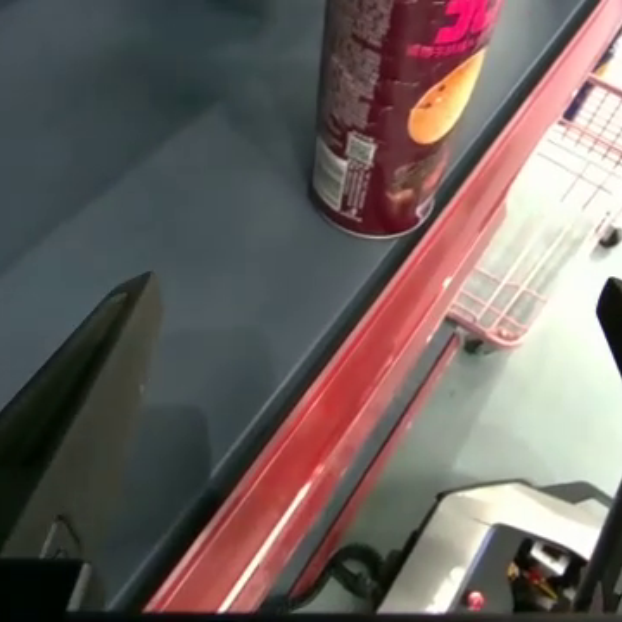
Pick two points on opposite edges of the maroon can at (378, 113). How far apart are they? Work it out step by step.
Actual size: about 5.9 cm
Opposite edges: (318, 108), (457, 121)
Apparent size = sqrt((457 - 318)^2 + (121 - 108)^2) = 140 px
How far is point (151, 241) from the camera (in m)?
0.267
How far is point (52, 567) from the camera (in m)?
0.064
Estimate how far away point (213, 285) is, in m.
0.258
